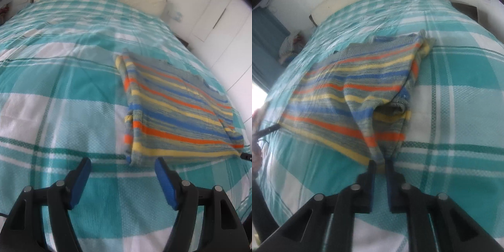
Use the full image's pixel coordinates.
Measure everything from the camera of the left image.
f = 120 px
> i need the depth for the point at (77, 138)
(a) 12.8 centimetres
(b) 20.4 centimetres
a
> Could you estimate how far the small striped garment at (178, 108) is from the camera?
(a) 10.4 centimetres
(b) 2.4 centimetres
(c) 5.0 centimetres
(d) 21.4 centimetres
d
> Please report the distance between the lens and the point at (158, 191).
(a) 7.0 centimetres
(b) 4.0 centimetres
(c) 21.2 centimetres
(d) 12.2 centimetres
d
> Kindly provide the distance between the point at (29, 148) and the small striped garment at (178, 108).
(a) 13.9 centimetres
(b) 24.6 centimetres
b
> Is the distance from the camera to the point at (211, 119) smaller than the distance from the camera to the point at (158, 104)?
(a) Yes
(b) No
b
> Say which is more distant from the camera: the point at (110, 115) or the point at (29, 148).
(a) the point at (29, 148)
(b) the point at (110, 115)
b
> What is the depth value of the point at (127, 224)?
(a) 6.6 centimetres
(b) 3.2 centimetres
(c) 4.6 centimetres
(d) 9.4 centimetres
d
